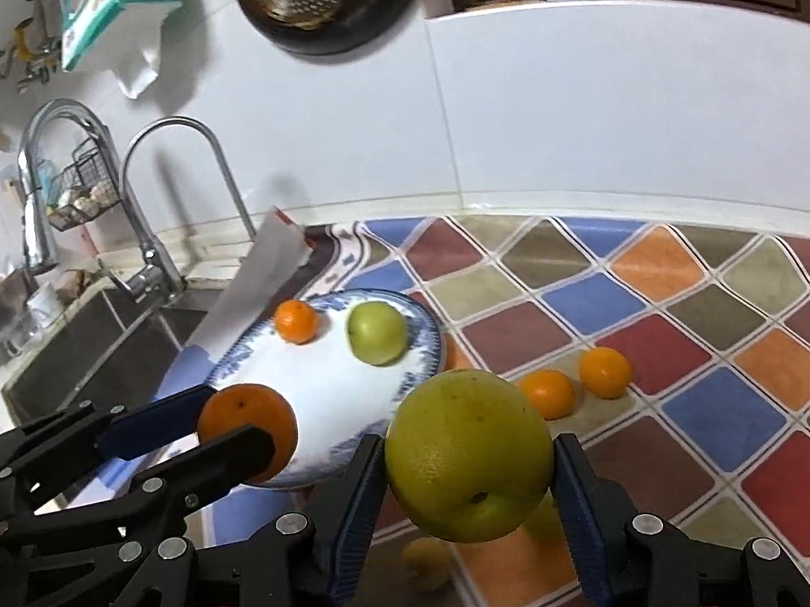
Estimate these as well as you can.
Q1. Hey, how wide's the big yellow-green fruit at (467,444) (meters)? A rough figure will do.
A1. Just about 0.04 m.

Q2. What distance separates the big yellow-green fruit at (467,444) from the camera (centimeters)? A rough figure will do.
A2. I'd say 10 cm.

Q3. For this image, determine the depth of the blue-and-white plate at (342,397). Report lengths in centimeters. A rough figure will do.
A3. 31 cm.

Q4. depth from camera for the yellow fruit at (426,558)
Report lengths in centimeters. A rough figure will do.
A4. 18 cm.

